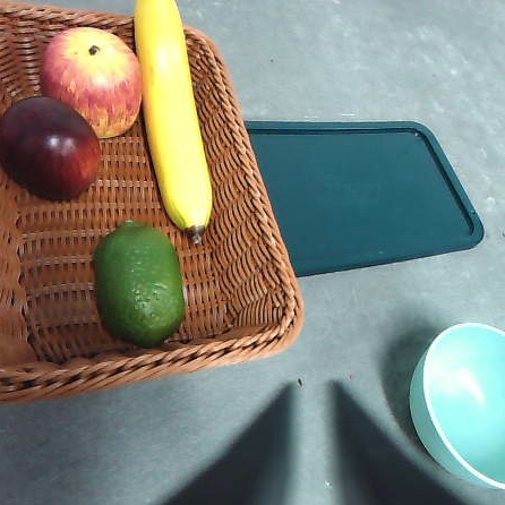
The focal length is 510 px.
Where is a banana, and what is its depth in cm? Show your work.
Pixel: (172, 112)
Opposite edges: (145, 122), (197, 113)
Size in the image = √((197 - 145)² + (122 - 113)²) = 53 px
Physical size ≈ 4.0 cm
Depth = focal length × physical size / size in the image = 510 × 4.0 / 53 = 38.5 cm
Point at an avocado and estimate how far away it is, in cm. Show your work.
Pixel: (140, 283)
Opposite edges: (95, 292), (181, 276)
Size in the image = √((181 - 95)² + (292 - 276)²) = 87 px
Physical size ≈ 5.3 cm
Depth = focal length × physical size / size in the image = 510 × 5.3 / 87 = 31.1 cm
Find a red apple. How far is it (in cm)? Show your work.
Pixel: (93, 65)
Opposite edges: (73, 106), (124, 42)
Size in the image = √((124 - 73)² + (106 - 42)²) = 82 px
Physical size ≈ 6.1 cm
Depth = focal length × physical size / size in the image = 510 × 6.1 / 82 = 37.9 cm
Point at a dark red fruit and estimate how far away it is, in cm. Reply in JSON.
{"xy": [48, 147], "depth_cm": 32.4}
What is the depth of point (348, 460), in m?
0.091
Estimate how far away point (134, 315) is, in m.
0.308
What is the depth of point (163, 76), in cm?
38.4
